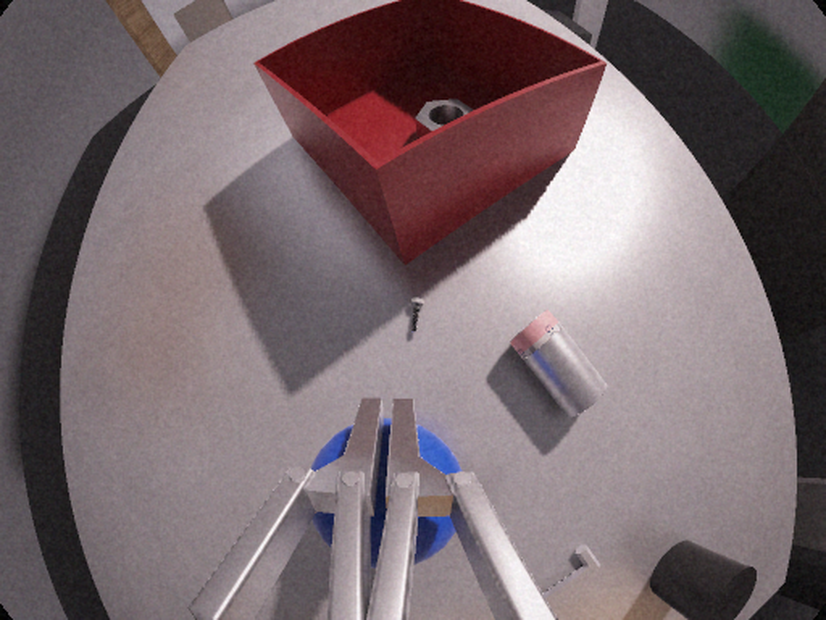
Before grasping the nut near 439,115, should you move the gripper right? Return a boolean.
true
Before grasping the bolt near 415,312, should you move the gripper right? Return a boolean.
true
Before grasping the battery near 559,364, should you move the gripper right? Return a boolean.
true
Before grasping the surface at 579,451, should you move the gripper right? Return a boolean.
true
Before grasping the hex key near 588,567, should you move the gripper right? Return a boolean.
true
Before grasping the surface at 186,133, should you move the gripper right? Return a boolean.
false
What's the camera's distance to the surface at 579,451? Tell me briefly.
The depth of the surface at 579,451 is 5.6 in.
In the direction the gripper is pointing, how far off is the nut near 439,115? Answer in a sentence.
Along where the gripper points, the separation between its tips and the nut near 439,115 is 6.2 in.
